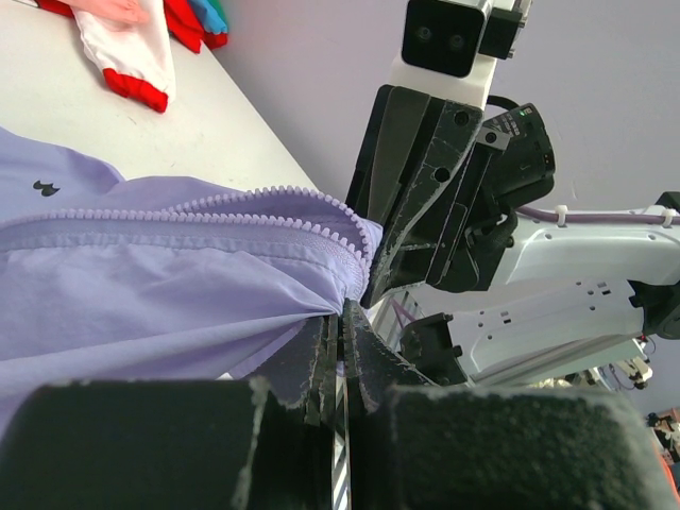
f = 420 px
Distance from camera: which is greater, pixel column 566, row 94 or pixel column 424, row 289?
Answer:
Pixel column 424, row 289
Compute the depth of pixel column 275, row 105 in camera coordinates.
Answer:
Around 78.0cm
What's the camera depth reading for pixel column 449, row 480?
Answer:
Around 2.9cm
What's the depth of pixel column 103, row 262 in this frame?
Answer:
Around 16.8cm
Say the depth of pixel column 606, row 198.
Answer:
Around 63.9cm
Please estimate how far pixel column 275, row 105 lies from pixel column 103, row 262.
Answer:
Around 67.8cm
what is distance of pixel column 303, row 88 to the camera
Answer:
Around 75.3cm
